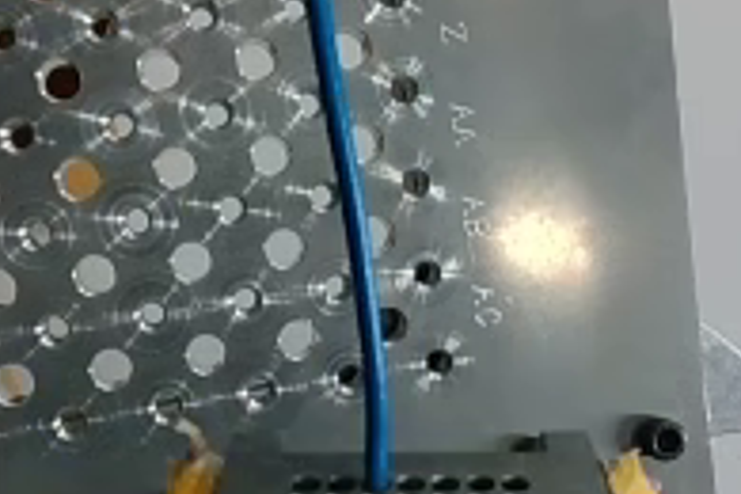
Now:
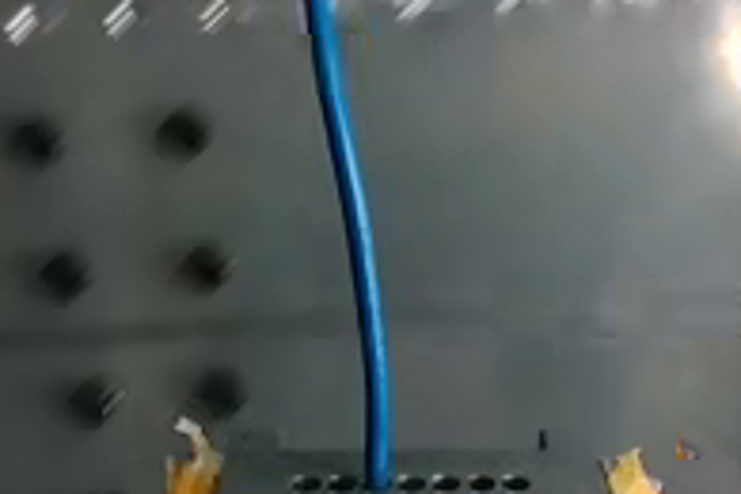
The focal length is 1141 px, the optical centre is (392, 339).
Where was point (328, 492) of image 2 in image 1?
on the gripper
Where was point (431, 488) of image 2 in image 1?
on the gripper
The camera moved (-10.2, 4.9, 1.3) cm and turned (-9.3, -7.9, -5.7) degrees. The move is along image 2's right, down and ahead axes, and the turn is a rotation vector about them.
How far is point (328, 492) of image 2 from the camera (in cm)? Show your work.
Same point in image 1: it moves with the camera, so can't triangulate
Depth ≈ 12.0 cm
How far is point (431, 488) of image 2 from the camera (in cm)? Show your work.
Same point in image 1: it moves with the camera, so can't triangulate
Depth ≈ 12.0 cm
